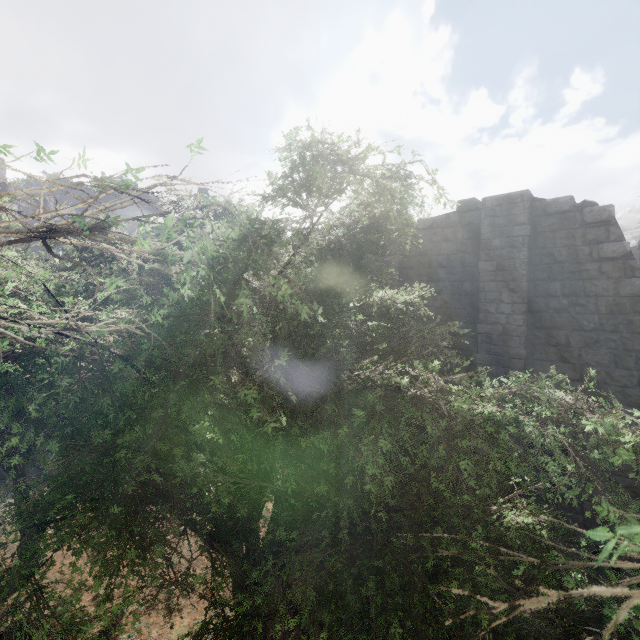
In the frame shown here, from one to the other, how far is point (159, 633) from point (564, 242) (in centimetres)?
1552

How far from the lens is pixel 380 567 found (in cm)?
414

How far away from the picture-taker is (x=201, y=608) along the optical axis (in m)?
9.39

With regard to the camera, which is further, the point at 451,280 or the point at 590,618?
the point at 451,280

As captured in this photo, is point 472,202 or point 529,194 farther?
point 472,202

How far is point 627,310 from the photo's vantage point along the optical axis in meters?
8.29

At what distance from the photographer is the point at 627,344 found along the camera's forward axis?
27.3 ft

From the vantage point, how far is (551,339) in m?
9.41

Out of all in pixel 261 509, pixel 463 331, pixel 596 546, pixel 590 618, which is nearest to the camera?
pixel 590 618

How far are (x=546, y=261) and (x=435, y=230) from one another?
3676mm

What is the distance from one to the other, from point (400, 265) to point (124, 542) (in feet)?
37.0

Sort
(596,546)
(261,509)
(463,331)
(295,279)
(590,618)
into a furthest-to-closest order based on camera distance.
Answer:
(596,546)
(463,331)
(261,509)
(590,618)
(295,279)

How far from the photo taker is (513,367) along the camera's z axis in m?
9.76

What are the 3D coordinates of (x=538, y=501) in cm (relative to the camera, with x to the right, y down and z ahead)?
(666, 553, 975)

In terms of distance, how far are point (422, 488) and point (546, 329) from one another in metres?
6.98

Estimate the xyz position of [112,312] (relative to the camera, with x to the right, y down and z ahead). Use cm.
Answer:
(-154, -6, 238)

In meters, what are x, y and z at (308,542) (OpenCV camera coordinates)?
(-0.16, 3.00, 4.32)

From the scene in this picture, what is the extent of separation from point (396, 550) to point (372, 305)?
174 inches

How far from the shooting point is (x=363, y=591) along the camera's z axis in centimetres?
374

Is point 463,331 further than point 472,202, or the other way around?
point 472,202

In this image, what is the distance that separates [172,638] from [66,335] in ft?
33.8

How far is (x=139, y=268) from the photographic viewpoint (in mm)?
7555

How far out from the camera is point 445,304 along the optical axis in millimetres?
11523
